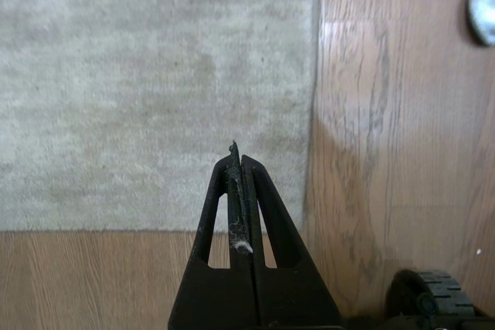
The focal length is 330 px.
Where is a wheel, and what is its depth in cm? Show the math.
Location: (425, 293)
Endpoints: (387, 294), (464, 292)
Apparent span = √((464 − 387)² + (294 − 292)²) = 77 px
Actual span ≈ 11.4 cm
Distance = focal length × actual span ÷ apparent span = 330 × 11.4 ÷ 77 = 48.9 cm
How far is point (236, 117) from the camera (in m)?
0.528
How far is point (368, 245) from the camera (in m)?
0.576
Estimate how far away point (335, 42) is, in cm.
51.7
